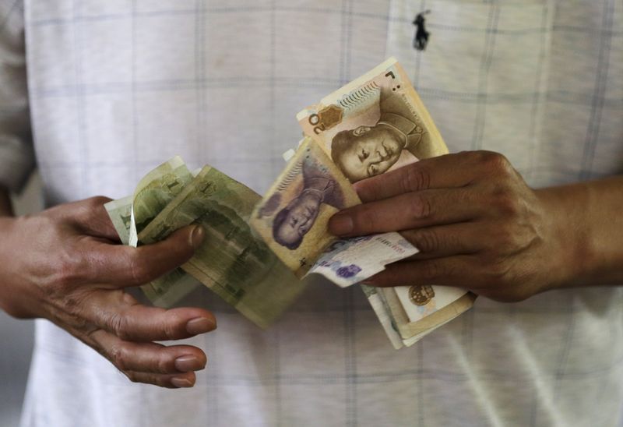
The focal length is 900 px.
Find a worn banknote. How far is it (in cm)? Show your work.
Pixel: (376, 149)
Opposite edges: (362, 76), (423, 333)
Apparent span = √((423 − 362)² + (333 − 76)²) = 264 px
Actual span ≈ 15.2 cm
Distance from the camera = focal length × actual span / apparent span = 900 × 15.2 / 264 = 51.8 cm
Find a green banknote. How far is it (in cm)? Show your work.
Pixel: (228, 247)
Opposite edges: (183, 189), (279, 314)
Apparent span = √((279 − 183)² + (314 − 189)²) = 158 px
Actual span ≈ 9.1 cm
Distance from the camera = focal length × actual span / apparent span = 900 × 9.1 / 158 = 51.8 cm
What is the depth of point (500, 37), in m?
0.542
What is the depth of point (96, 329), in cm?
51.9
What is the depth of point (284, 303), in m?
0.554
